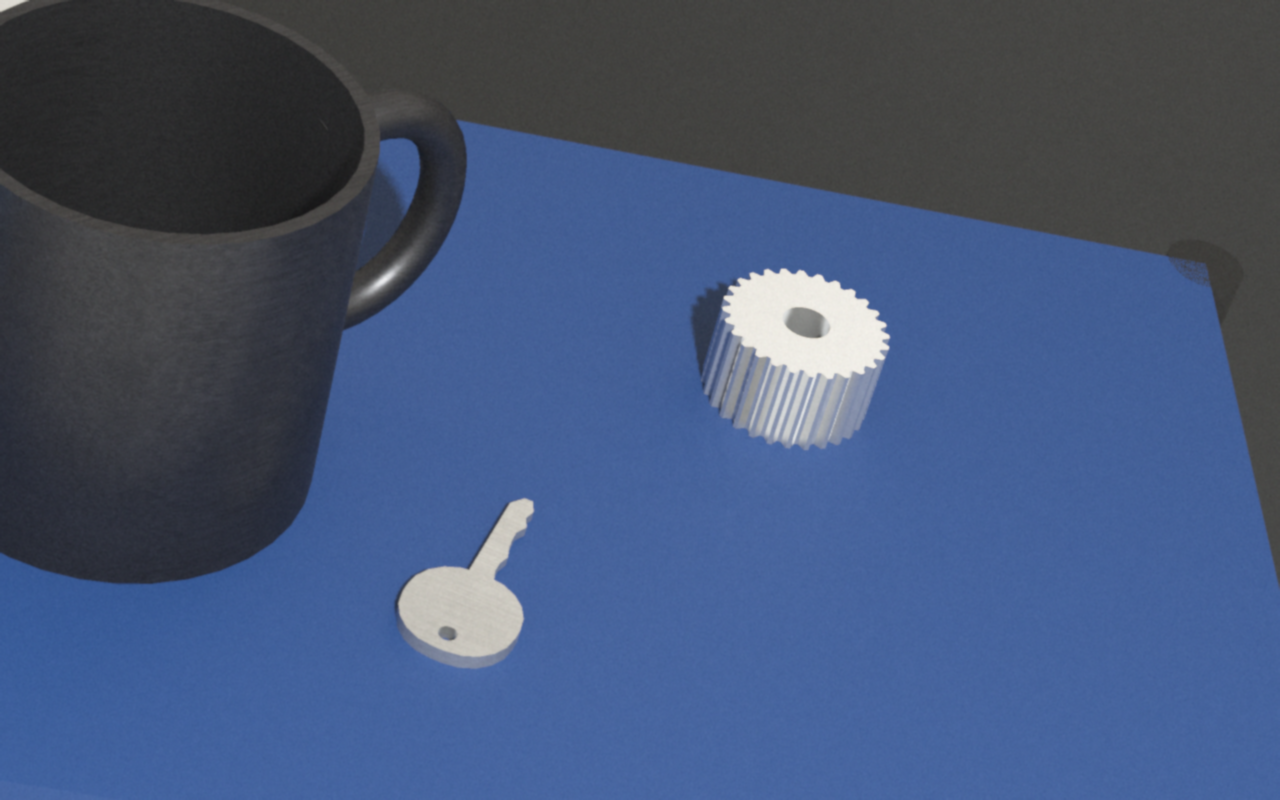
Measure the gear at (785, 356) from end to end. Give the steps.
Actual size ≈ 3.7 cm
Edge pixels: (713, 332), (874, 386)
Size in the image = √((874 − 713)² + (386 − 332)²) = 170 px
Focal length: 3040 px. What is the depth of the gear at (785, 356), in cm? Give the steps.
Depth = focal length × actual size ÷ size in the image = 3040 × 3.7 ÷ 170 = 66.2 cm
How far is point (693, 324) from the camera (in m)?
0.697
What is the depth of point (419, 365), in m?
0.664
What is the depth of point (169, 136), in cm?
62.0
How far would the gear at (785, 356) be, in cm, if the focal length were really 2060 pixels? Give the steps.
Depth = focal length × actual size ÷ size in the image = 2060 × 3.7 ÷ 170 = 44.8 cm
